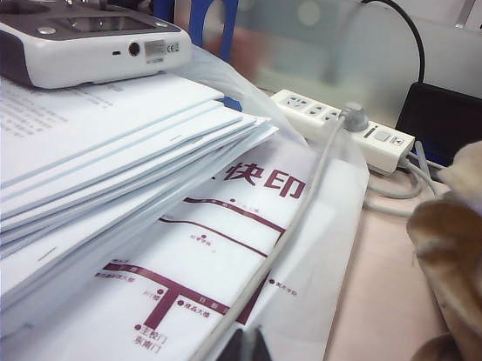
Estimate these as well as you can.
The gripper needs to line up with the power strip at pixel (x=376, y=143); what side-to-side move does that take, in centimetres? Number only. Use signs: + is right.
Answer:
11.3
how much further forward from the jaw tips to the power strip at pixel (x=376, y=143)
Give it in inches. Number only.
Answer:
14.5
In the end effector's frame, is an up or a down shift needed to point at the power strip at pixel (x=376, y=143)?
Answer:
down
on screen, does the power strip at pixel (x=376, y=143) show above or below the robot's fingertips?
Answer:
above
